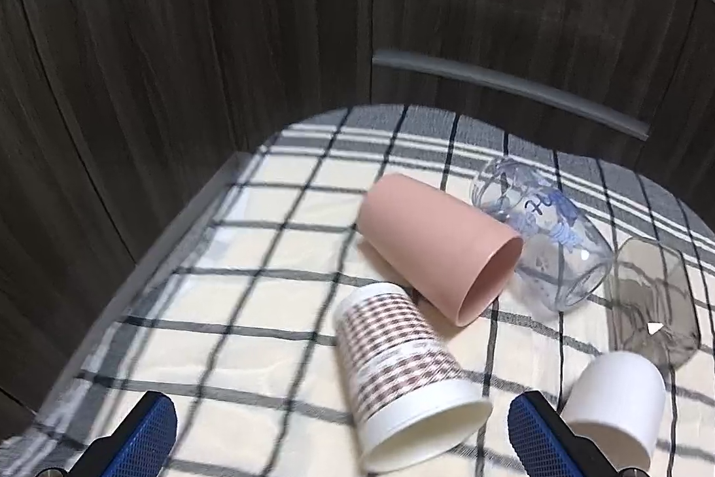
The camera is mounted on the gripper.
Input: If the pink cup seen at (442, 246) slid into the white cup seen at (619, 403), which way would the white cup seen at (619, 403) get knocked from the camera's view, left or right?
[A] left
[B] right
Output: B
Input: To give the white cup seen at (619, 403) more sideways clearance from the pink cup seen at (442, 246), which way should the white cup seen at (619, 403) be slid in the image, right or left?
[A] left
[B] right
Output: B
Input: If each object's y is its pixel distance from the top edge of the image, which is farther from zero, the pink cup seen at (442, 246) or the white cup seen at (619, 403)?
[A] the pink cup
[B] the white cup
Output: B
